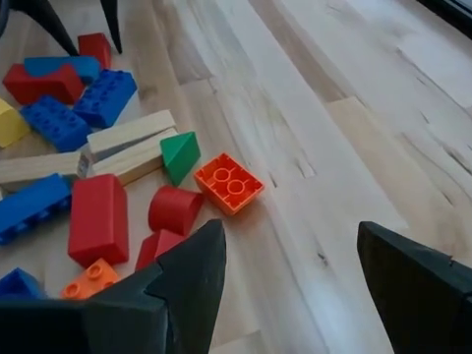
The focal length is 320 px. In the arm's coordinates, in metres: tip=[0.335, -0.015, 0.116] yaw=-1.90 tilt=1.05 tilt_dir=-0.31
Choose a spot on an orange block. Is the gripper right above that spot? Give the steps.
Orange block: at (231, 187)
Where the gripper would land: (287, 330)
Error right in the image: about -0.040 m
Error up in the image: about 0.095 m
Image right, in the arm's axes = (cos(yaw), sin(yaw)) = (cos(-1.90), sin(-1.90)) = (-0.323, -0.946)
Image up, in the arm's axes = (-sin(yaw), cos(yaw)) = (0.946, -0.323)
Move = error right * image right + error up * image up = -0.040 * (-0.323, -0.946) + 0.095 * (0.946, -0.323) = (0.103, 0.007) m
New position = tip + move = (0.335, -0.015) + (0.103, 0.007) = (0.438, -0.008) m
Distance to move = sqrt(0.103^2 + 0.007^2) = 0.103 m
Lined up (within 0.02 m)? 0.103 >= 0.02, so no
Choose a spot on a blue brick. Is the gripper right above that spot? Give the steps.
Blue brick: at (99, 106)
Where the gripper would land: (287, 330)
Error right in the image: about -0.167 m
Error up in the image: about 0.183 m
Image right, in the arm's axes = (cos(yaw), sin(yaw)) = (cos(-1.90), sin(-1.90)) = (-0.323, -0.946)
Image up, in the arm's axes = (-sin(yaw), cos(yaw)) = (0.946, -0.323)
Move = error right * image right + error up * image up = -0.167 * (-0.323, -0.946) + 0.183 * (0.946, -0.323) = (0.227, 0.099) m
New position = tip + move = (0.335, -0.015) + (0.227, 0.099) = (0.562, 0.084) m
Distance to move = sqrt(0.227^2 + 0.099^2) = 0.248 m
Lined up (within 0.02 m)? 0.248 >= 0.02, so no
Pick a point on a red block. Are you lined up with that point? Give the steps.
Red block: at (97, 239)
Where the gripper would land: (287, 330)
Error right in the image: about -0.122 m
Error up in the image: about 0.046 m
Image right, in the arm's axes = (cos(yaw), sin(yaw)) = (cos(-1.90), sin(-1.90)) = (-0.323, -0.946)
Image up, in the arm's axes = (-sin(yaw), cos(yaw)) = (0.946, -0.323)
Move = error right * image right + error up * image up = -0.122 * (-0.323, -0.946) + 0.046 * (0.946, -0.323) = (0.083, 0.101) m
New position = tip + move = (0.335, -0.015) + (0.083, 0.101) = (0.418, 0.086) m
Distance to move = sqrt(0.083^2 + 0.101^2) = 0.131 m
Lined up (within 0.02 m)? 0.131 >= 0.02, so no
